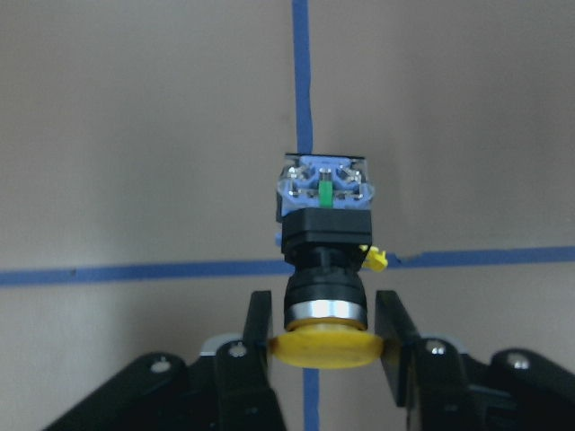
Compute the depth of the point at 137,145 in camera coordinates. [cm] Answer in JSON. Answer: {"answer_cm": 24.6}
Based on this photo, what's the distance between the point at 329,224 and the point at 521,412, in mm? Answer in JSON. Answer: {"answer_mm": 79}
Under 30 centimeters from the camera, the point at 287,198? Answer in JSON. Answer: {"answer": true}
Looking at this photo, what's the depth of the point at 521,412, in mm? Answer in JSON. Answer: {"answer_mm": 96}
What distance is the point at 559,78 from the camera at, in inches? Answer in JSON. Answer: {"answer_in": 10.8}
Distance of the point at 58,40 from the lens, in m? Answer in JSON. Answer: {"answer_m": 0.238}
